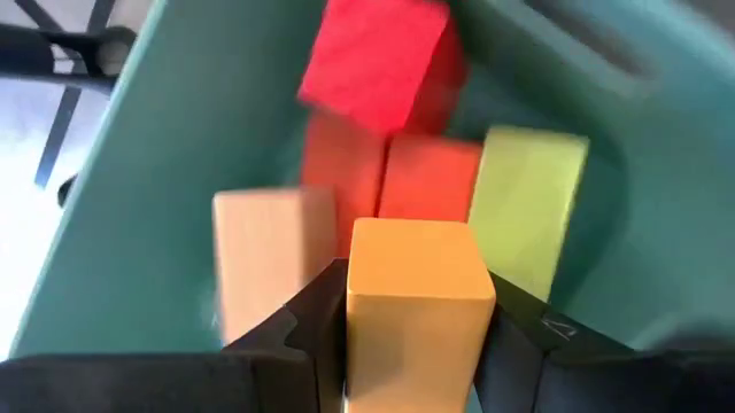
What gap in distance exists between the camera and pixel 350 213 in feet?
0.447

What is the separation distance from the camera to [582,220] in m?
0.138

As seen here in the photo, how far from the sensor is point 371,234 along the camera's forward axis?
0.087 meters

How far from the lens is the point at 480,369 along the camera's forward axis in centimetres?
8.4

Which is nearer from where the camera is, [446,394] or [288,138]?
[446,394]

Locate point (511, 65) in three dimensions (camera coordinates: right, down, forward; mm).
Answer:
(49, -51, 129)

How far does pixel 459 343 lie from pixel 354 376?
2.4 centimetres

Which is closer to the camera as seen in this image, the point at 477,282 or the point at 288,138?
the point at 477,282

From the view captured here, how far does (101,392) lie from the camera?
3.5 cm

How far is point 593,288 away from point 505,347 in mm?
87

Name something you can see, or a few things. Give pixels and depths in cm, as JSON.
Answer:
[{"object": "orange-yellow block", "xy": [419, 275], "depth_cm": 7.4}]

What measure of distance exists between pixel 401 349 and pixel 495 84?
0.108 metres

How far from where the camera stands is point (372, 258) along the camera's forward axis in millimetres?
78

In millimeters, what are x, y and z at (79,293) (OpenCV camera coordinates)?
(-110, 31, 139)

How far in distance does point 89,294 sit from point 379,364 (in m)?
0.129

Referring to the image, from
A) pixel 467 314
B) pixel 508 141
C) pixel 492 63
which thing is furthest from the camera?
pixel 492 63

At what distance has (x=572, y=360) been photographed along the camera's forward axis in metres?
0.055

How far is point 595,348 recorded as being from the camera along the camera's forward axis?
59 millimetres
